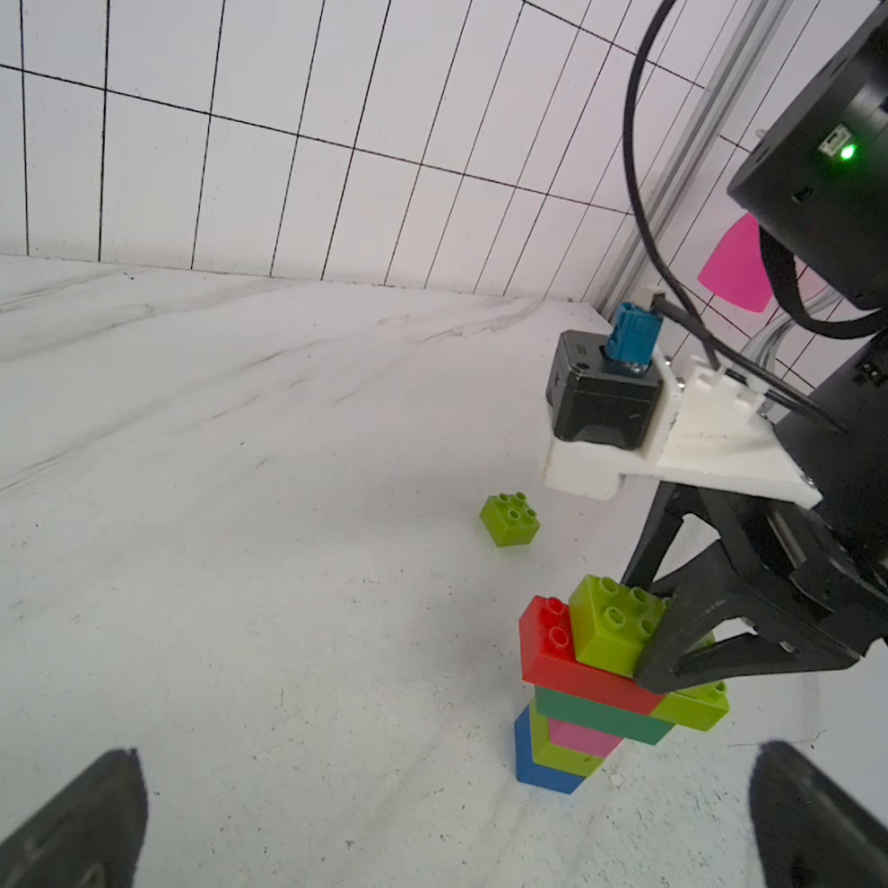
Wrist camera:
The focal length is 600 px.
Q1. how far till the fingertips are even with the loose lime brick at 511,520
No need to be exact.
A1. 12 in

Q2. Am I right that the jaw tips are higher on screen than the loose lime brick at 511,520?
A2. No

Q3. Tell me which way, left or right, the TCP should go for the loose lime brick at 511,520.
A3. Right

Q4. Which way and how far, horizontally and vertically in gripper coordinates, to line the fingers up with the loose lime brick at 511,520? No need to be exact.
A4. 2 in to the right, then 6 in down

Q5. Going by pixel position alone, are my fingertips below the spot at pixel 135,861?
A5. No

